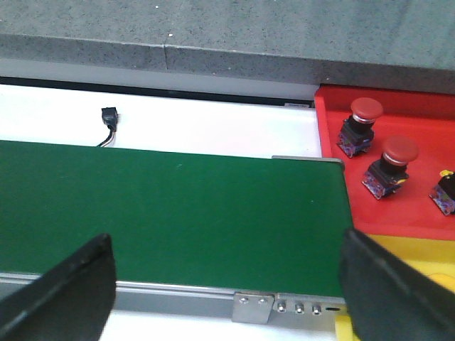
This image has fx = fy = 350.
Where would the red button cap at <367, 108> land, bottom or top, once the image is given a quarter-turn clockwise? bottom
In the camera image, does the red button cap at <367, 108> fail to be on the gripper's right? no
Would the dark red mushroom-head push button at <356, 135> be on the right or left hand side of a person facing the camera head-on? left
